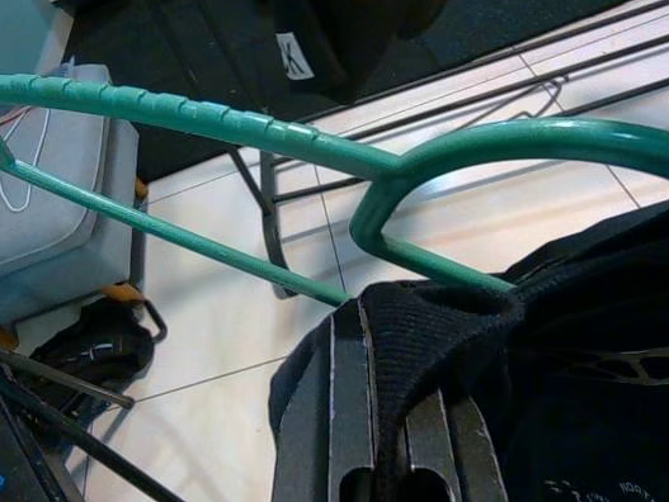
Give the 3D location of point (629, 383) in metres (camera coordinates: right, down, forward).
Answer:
(0.074, 0.033, 0.130)

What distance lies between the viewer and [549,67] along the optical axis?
125.0cm

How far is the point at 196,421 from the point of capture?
96.7cm

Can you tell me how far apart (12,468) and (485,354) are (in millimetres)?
671

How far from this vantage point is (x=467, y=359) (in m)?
0.08

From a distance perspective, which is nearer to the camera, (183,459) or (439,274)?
(439,274)

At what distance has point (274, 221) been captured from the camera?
1023mm

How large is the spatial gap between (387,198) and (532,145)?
26 millimetres

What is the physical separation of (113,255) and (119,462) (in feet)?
1.42

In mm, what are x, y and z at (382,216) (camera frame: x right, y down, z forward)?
(10, -7, 105)

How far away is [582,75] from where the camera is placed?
47.24 inches

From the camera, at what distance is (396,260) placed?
0.11 meters

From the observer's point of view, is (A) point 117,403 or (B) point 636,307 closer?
(B) point 636,307

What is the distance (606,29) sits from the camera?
126.4cm

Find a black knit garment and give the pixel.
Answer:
[554,393]

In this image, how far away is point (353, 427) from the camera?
0.07 m

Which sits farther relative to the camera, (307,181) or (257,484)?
(307,181)

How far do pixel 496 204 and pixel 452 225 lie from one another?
0.326ft
